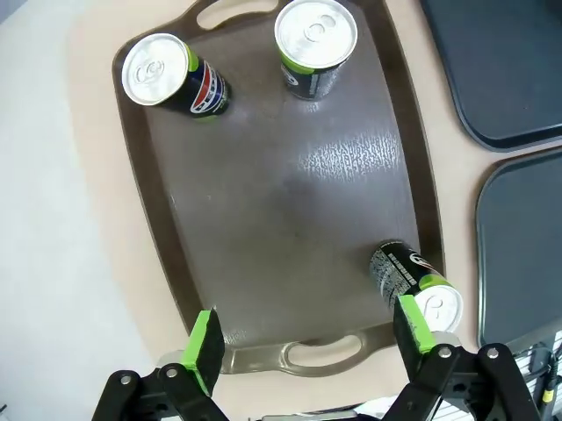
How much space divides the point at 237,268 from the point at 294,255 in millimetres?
64

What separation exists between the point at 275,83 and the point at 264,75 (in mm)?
13

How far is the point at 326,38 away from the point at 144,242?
11.33 inches

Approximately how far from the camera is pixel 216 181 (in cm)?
32.1

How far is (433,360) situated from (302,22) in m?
0.192

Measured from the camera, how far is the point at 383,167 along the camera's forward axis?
0.993ft

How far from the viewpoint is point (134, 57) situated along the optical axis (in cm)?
18.5

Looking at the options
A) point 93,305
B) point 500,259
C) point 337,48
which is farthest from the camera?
point 93,305

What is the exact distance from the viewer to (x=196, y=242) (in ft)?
1.105

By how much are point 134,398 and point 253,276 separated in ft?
0.800

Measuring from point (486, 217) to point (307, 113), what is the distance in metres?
0.226

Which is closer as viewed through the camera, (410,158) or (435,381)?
(435,381)

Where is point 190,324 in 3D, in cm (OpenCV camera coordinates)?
(-10.3, 12.5, 33.8)

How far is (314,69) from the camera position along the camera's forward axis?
0.599 feet

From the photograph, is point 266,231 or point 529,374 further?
point 529,374

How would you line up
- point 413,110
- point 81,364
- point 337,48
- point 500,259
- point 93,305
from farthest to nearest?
point 81,364 → point 93,305 → point 500,259 → point 413,110 → point 337,48

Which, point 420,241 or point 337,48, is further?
point 420,241

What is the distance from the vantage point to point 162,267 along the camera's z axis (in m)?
0.322

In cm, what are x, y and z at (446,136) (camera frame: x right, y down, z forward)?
(17.2, -8.2, 29.3)

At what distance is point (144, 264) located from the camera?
1.149ft

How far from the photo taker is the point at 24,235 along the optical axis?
0.365 meters

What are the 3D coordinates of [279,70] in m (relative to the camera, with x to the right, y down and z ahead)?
(-0.001, -0.142, 0.291)

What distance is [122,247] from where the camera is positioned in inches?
13.73
